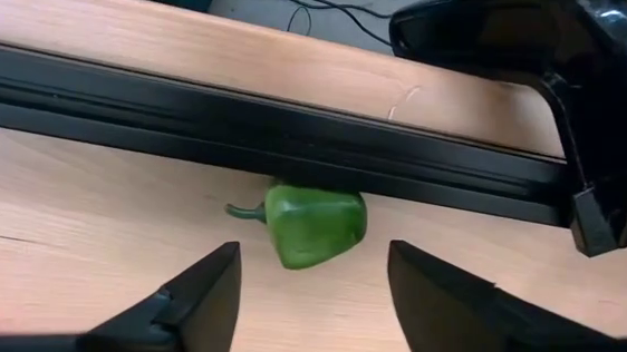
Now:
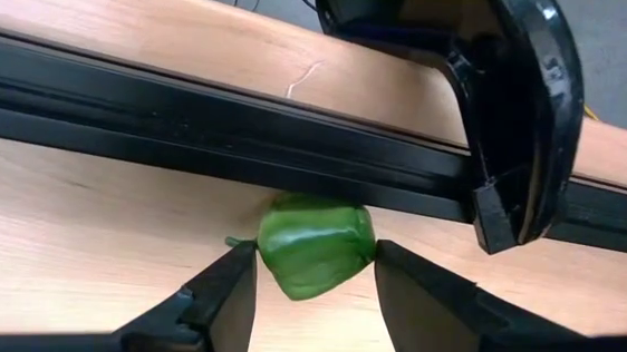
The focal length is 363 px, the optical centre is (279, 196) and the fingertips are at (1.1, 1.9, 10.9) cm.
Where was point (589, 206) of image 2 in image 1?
out of view
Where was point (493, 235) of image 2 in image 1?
[593, 238]
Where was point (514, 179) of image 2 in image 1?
[614, 185]
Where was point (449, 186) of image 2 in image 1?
[544, 192]
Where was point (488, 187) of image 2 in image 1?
[585, 192]
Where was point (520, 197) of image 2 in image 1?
[621, 202]
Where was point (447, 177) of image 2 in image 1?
[543, 184]
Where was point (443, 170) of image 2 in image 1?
[538, 178]
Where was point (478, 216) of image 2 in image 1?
[576, 220]
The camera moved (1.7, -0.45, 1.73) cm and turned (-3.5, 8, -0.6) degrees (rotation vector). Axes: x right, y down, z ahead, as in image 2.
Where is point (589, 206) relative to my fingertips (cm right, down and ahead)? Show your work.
Same point in image 1: out of view, so can't triangulate
Depth ≈ 11.7 cm
Right of the camera ≈ 10.2 cm
Down from the camera ≈ 0.3 cm
From the fingertips = (right, down, depth) - fingertips = (10.2, 0.3, 11.7) - (1.1, 1.9, 10.9) = (9.1, -1.6, 0.8) cm
Between the fingers? no
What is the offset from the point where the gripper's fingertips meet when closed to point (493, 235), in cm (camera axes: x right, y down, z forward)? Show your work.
Same point in image 1: (593, 238)
Lens distortion: small
Corrected for the turn = (593, 238) rotated by (3.5, -8, 0.6) degrees = (512, 215)
Disparity in y = 215 - 235 = -20 px
Pixels from centre = 215 - 196 = 19 px
Depth = (focal length * move down - pixels from centre * move ahead) / disparity = (363 * (-0.45) - 19 * 1.73) / (-20) = (-163.35 - 32.87) / (-20) = -196.22 / (-20) = 9.8 cm
Right of the camera = (x - centre x) * depth / focal length = (493 - 279) * 9.8 / 363 = 5.8 cm
Down from the camera = (y - centre y) * depth / focal length = (235 - 196) * 9.8 / 363 = 1.1 cm
From the fingertips = (right, down, depth) - fingertips = (5.8, 1.1, 9.8) - (1.1, 1.9, 10.9) = (4.7, -0.8, -1.1) cm
Between the fingers? maybe
